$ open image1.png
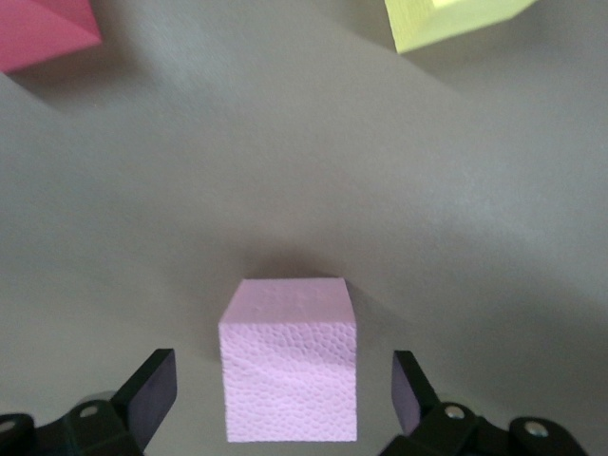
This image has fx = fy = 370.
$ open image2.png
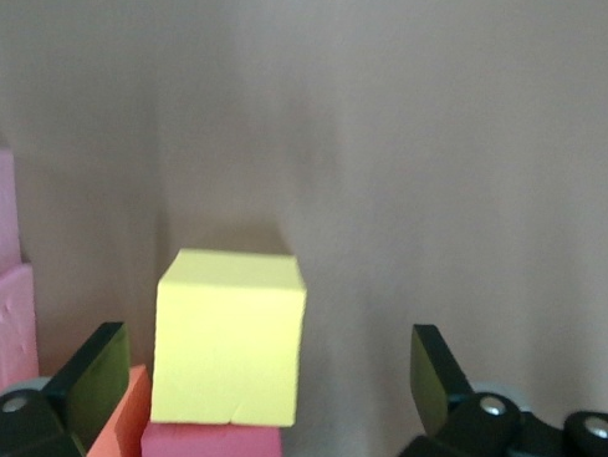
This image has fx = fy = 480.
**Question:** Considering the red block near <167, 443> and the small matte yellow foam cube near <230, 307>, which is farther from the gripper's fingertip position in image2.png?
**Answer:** red block

